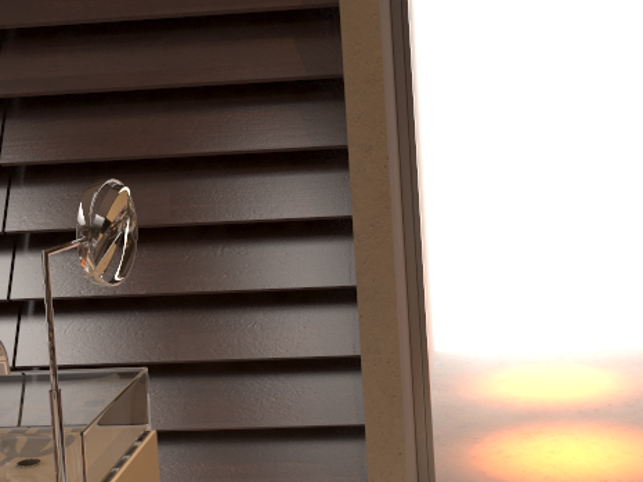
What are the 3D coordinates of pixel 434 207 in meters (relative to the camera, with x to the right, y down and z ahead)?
(0.33, -0.10, 3.62)

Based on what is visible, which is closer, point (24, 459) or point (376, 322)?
point (24, 459)

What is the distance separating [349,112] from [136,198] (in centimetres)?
69

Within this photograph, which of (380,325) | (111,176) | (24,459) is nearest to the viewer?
(24,459)

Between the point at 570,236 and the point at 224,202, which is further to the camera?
the point at 570,236

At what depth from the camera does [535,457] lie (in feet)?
12.1

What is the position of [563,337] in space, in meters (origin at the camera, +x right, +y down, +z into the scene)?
(0.71, 0.28, 3.64)

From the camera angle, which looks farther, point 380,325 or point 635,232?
point 635,232

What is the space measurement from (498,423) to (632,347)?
453mm

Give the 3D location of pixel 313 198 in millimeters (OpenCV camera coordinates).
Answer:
(-22, -117, 3320)

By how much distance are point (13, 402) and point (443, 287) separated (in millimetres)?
1576

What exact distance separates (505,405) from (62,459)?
6.53 ft

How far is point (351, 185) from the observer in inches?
122

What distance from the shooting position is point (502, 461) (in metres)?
3.71

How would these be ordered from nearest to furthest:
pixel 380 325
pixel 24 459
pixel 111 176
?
pixel 24 459 < pixel 380 325 < pixel 111 176

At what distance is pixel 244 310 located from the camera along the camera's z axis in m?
3.43

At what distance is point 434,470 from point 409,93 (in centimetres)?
113

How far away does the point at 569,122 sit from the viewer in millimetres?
3537

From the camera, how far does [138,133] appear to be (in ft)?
11.0

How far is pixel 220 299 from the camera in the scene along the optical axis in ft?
11.3

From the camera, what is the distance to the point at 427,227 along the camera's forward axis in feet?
11.9

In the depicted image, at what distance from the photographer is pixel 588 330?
362 centimetres

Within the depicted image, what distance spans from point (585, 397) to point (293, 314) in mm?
921
